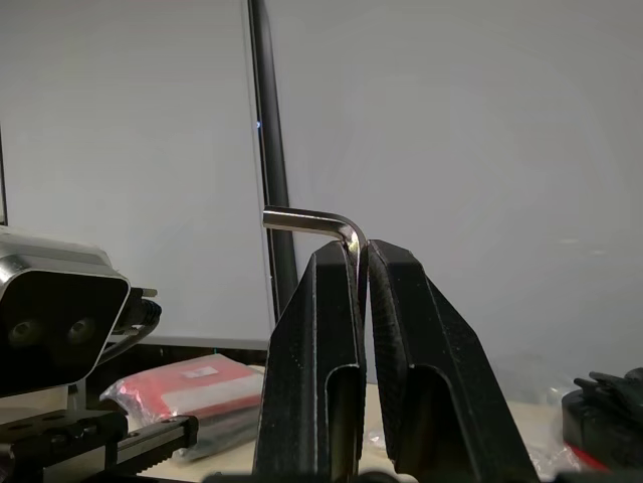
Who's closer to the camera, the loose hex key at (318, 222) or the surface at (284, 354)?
The surface at (284, 354)
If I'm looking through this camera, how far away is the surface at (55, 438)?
10.4 centimetres
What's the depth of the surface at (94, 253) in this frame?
13.8 centimetres
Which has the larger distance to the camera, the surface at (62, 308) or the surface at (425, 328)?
The surface at (62, 308)
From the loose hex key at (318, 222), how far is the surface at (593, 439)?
45.5 centimetres
